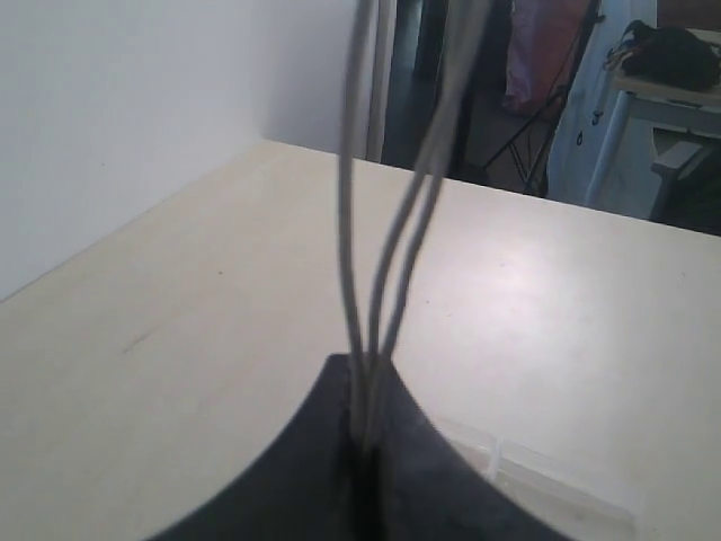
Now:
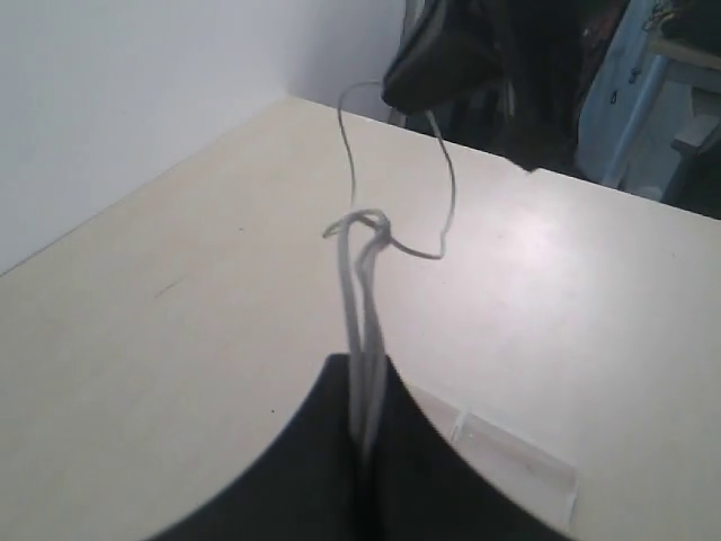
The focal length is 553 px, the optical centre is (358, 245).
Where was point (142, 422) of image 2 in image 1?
[115, 498]
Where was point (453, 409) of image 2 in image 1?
[484, 453]
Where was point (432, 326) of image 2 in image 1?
[443, 362]
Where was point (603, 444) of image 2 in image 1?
[656, 481]
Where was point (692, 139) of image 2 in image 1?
[671, 161]
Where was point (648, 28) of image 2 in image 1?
[608, 68]
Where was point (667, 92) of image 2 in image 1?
[630, 131]
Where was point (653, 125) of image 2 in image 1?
[621, 163]
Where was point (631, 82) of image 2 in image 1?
[594, 124]
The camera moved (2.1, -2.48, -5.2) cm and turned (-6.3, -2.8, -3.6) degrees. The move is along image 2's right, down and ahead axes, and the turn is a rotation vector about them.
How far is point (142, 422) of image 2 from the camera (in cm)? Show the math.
Same point in image 1: (115, 498)
Lens distortion: small
With the camera's turn undone = (115, 498) rotated by (6.3, 2.8, 3.6) degrees = (143, 410)
Parallax in y = 410 − 422 = -12 px
Pixels from centre = 410 − 245 = 165 px
Depth = (focal length × move down − pixels from centre × move ahead) ÷ parallax = (553 × (-2.48) − 165 × (-5.2)) ÷ (-12) = (-1371.44 − (-858)) ÷ (-12) = -513.44 ÷ (-12) = 42.8 cm
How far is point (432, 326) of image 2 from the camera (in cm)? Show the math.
Same point in image 1: (443, 362)
Lens distortion: small
With the camera's turn undone = (443, 362) rotated by (6.3, 2.8, 3.6) degrees = (464, 306)
Parallax in x = 464 − 432 = 32 px
Pixels from centre = 464 − 358 = 106 px
Depth = (focal length × move right − pixels from centre × move ahead) ÷ parallax = (553 × 2.1 − 106 × (-5.2)) ÷ 32 = (1161.3 − (-551.2)) ÷ 32 = 1712.5 ÷ 32 = 53.5 cm
